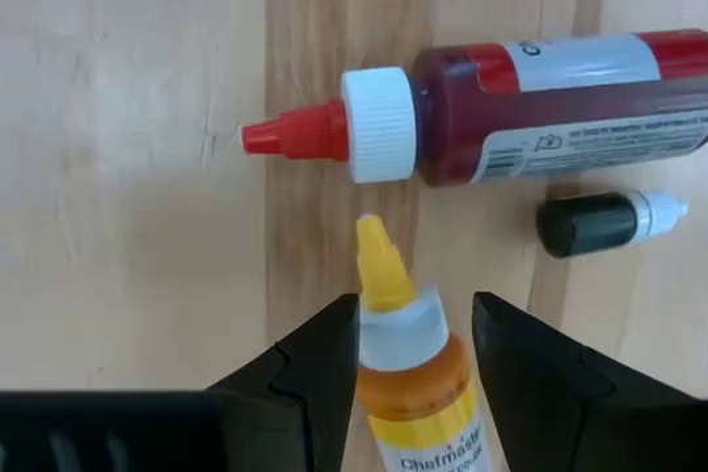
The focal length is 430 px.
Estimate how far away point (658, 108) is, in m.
0.10
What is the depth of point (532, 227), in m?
0.14
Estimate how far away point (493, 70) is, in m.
0.09
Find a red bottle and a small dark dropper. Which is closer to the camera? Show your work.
Red bottle: at (550, 106), depth ≈ 9.6 cm
Small dark dropper: at (609, 224), depth ≈ 12.6 cm
Compare the depths: 9.6 < 12.6
Closer: red bottle
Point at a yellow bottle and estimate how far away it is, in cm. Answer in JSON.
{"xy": [409, 380], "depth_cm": 10.8}
